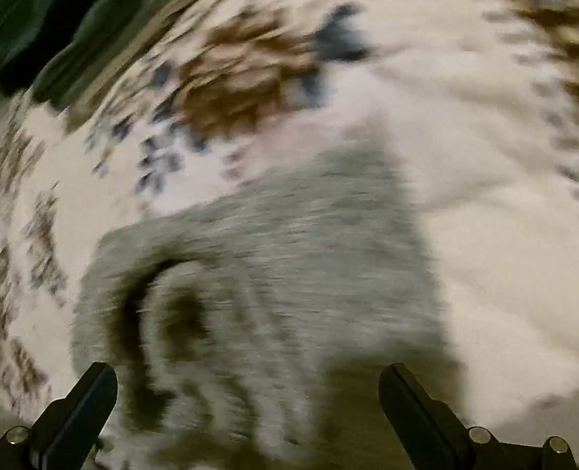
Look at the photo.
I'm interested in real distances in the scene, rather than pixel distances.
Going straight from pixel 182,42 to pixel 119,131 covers 14cm.
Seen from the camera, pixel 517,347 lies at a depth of 16cm.
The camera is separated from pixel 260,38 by 27cm.
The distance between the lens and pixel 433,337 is 18cm.
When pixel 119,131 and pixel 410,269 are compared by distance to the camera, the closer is pixel 410,269.
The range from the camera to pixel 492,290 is 17cm.
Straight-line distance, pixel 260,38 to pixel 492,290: 27cm.
